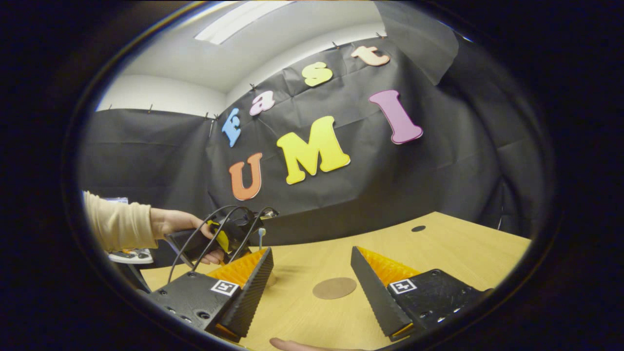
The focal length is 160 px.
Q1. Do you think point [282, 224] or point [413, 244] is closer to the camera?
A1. Point [413, 244]

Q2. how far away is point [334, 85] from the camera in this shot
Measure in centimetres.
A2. 76.6 cm

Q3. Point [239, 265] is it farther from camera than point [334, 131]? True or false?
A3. False

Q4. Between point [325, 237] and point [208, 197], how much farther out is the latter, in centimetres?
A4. 41.4 cm

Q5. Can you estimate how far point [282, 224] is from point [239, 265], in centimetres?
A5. 73.3 cm

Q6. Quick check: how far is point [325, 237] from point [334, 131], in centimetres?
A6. 58.7 cm

